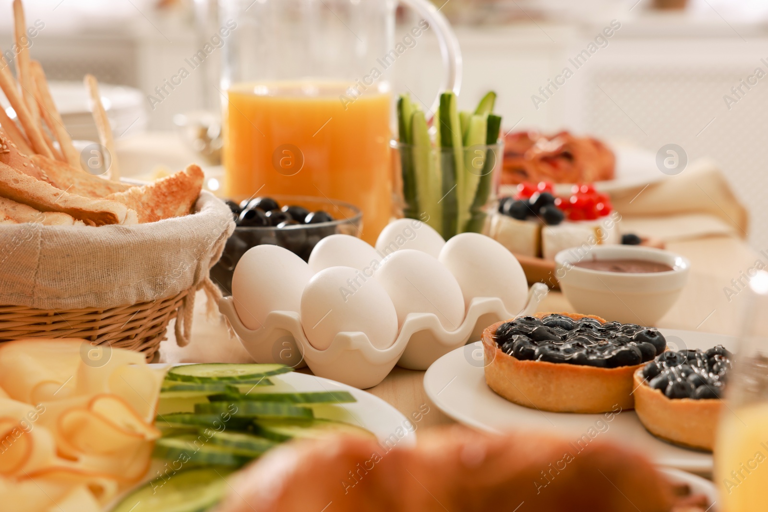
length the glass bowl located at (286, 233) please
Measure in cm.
~10.1 cm.
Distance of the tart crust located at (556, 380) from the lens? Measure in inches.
~21.9 in.
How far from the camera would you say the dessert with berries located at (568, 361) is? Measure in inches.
~22.0 in.
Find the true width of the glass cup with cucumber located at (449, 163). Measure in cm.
~7.4 cm.
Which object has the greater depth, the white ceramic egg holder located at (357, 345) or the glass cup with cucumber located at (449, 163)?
The glass cup with cucumber.
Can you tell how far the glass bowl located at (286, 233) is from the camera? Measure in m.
~0.696 m.
